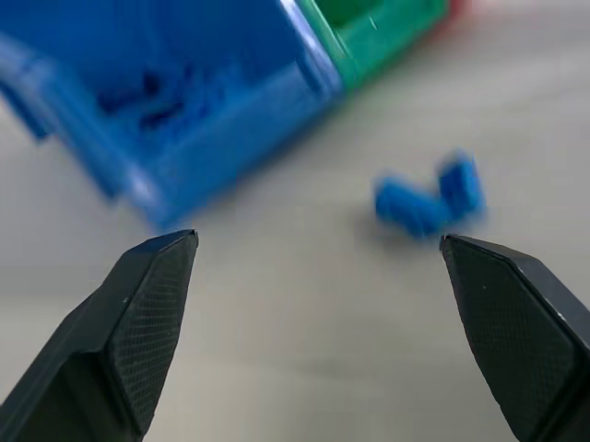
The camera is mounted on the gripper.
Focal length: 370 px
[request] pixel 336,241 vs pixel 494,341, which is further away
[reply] pixel 336,241
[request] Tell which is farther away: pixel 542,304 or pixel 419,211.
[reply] pixel 419,211
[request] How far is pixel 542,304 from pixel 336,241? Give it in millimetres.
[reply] 99mm
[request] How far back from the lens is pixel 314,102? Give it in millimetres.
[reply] 179mm
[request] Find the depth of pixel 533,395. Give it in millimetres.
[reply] 65mm
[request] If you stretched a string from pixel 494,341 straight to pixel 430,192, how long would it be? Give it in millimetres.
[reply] 103mm
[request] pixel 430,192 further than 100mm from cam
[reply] yes
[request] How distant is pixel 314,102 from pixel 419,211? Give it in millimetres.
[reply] 74mm
